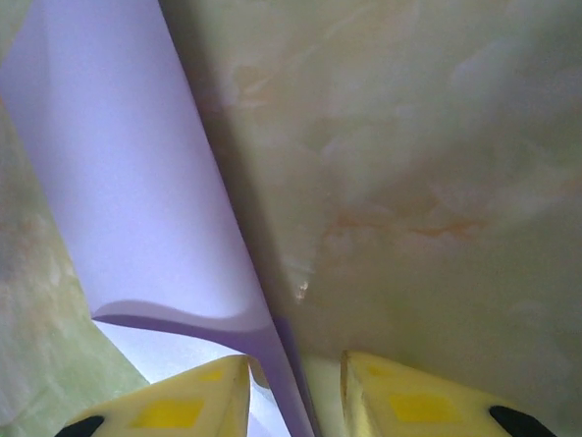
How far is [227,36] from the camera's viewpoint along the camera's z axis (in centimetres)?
8.6

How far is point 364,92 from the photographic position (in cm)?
7.4

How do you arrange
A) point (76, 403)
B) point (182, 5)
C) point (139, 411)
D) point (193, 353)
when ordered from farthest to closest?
point (76, 403) > point (193, 353) > point (182, 5) > point (139, 411)

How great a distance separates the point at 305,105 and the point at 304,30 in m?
0.014

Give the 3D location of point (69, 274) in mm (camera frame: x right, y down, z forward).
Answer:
(-93, 24, 159)

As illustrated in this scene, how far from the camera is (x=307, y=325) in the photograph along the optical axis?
0.097 metres

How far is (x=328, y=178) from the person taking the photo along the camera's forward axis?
0.083m

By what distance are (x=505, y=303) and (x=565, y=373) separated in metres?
0.016

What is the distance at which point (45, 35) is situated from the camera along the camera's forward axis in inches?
4.76

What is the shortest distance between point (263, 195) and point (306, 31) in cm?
3.7

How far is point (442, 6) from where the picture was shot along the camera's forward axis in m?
0.063

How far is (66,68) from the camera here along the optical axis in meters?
0.120

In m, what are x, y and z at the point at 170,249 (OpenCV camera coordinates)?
(-0.037, 0.010, 0.118)

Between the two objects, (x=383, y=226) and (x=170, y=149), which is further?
(x=170, y=149)

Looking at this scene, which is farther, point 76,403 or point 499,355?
point 76,403

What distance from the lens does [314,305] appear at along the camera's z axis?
0.309ft

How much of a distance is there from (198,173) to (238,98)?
0.94 inches

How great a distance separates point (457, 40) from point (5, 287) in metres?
0.238

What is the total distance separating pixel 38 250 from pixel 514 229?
0.183 m

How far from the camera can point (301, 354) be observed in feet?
0.331

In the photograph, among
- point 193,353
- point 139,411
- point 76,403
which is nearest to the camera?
point 139,411

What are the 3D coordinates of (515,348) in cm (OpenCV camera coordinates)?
(4.2, 2.4, 7.2)
